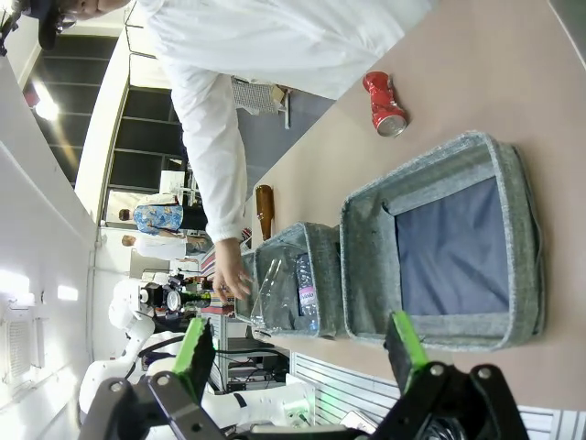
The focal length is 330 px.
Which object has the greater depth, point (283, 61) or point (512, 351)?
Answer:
Point (283, 61)
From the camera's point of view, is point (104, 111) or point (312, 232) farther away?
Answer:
Point (104, 111)
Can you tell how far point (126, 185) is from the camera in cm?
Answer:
551.6 cm
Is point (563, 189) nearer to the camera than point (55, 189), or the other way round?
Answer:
Point (563, 189)
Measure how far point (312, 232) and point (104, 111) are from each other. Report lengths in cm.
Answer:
579.5 cm
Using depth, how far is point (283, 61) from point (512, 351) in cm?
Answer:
64.6 cm
